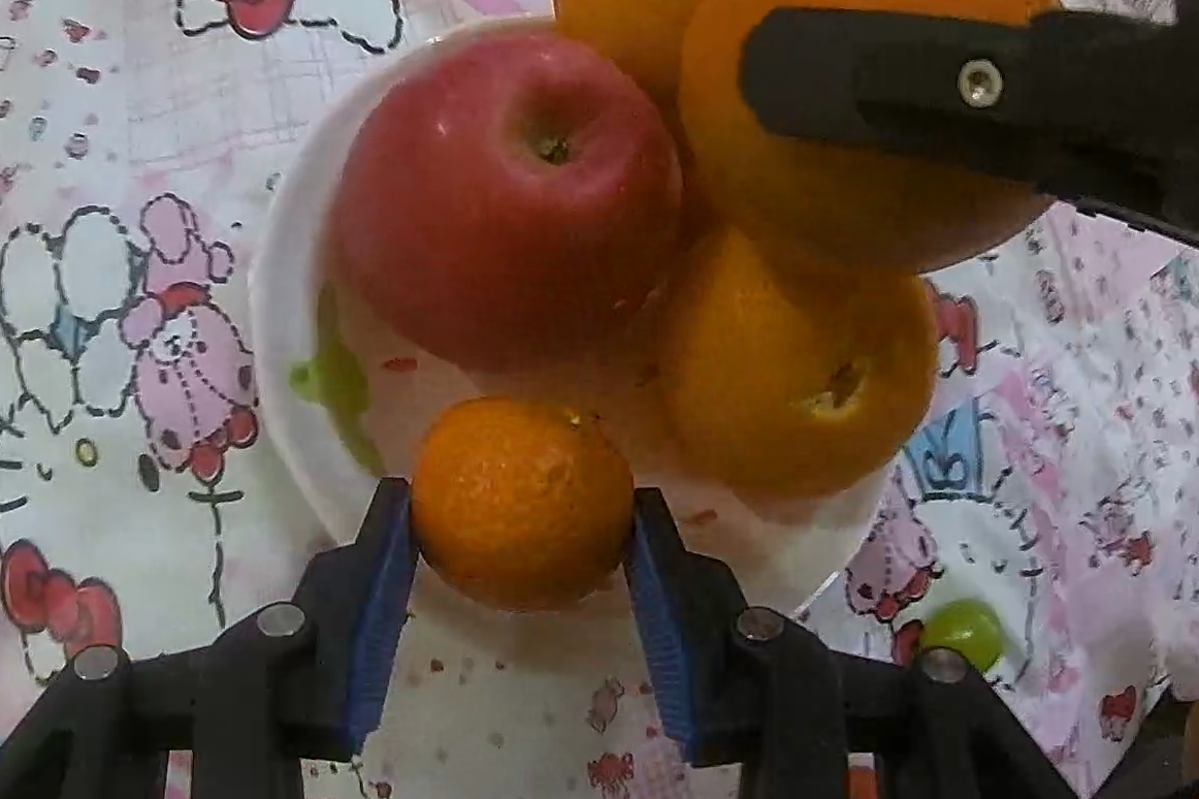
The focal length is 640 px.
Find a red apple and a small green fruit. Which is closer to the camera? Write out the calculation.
Red apple: pixel (505, 196), depth ~ 12.2 cm
Small green fruit: pixel (964, 630), depth ~ 16.9 cm
Comparison: 12.2 < 16.9
Answer: red apple
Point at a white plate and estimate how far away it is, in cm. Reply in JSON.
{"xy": [293, 289], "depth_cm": 15.2}
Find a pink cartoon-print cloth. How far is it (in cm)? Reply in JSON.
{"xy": [82, 114], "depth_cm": 16.2}
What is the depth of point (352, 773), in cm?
13.7
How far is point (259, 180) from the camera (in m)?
0.175
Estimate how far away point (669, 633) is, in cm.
8.1
